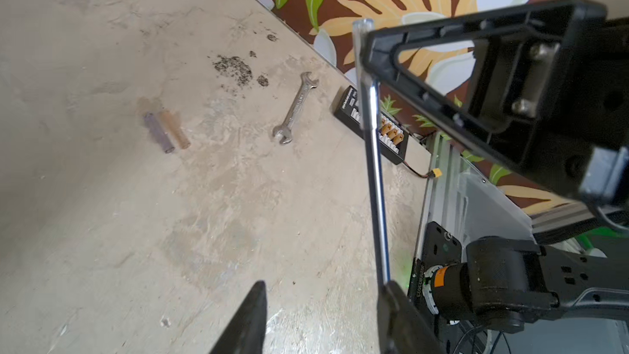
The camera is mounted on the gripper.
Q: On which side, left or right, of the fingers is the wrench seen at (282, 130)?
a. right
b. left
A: b
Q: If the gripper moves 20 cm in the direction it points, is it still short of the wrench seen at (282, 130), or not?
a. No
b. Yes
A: b
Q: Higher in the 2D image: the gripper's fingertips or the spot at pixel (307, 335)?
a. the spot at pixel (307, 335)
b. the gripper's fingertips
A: b
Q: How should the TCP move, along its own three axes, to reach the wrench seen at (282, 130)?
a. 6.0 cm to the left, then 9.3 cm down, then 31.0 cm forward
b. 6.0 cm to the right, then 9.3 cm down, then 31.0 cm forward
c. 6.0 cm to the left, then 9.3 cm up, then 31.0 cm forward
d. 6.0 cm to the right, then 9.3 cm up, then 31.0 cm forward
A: a
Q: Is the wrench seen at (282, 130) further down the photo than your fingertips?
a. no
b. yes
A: a
